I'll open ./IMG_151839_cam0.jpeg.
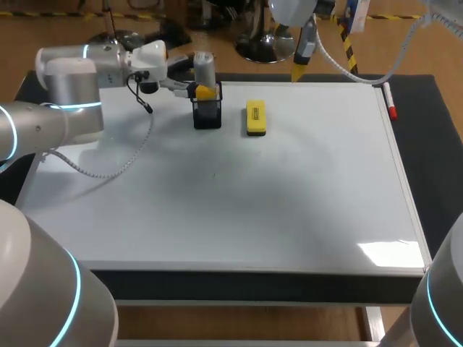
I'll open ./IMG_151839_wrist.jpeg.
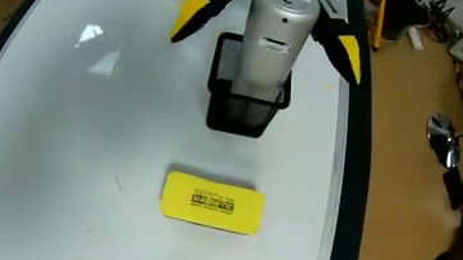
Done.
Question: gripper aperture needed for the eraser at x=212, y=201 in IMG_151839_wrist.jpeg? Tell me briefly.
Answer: Somewhere near 4.7 cm.

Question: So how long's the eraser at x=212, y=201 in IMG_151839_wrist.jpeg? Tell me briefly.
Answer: Looks like 11.1 cm.

